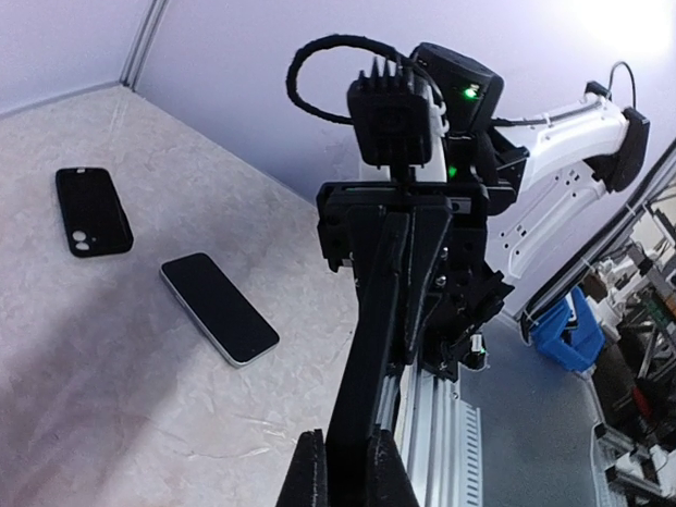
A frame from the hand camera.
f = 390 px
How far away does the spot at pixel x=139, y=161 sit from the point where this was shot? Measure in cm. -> 51.2 cm
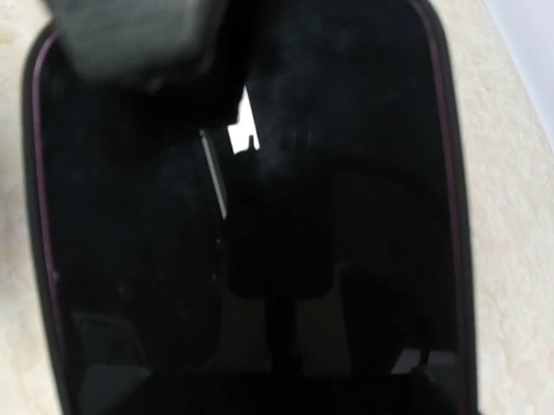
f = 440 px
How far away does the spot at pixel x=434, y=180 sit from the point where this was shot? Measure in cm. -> 7.3 cm
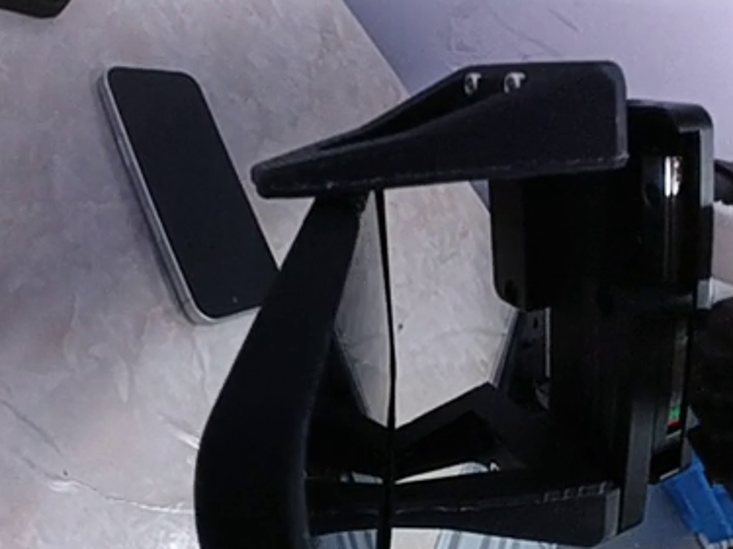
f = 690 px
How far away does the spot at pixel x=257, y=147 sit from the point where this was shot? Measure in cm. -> 41.8 cm
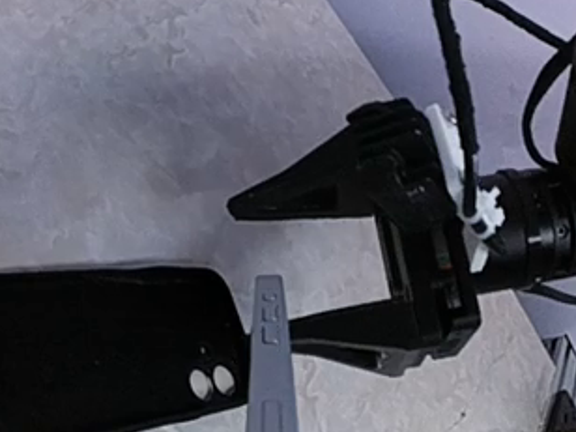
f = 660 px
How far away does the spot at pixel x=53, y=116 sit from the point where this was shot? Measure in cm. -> 33.2 cm
